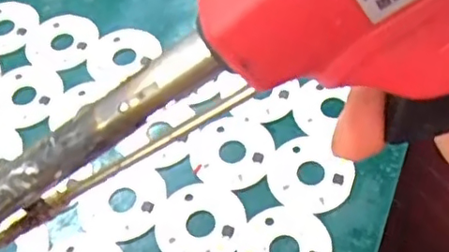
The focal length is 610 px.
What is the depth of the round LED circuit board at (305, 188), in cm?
21.9
